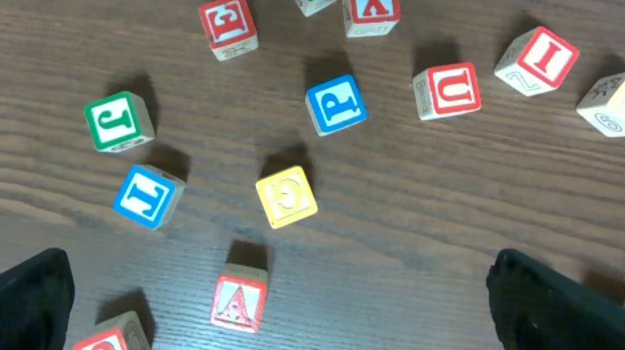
For my lab report, what is the width of the yellow cube @ (283, 188)? No need to be exact.
Answer: 3 cm.
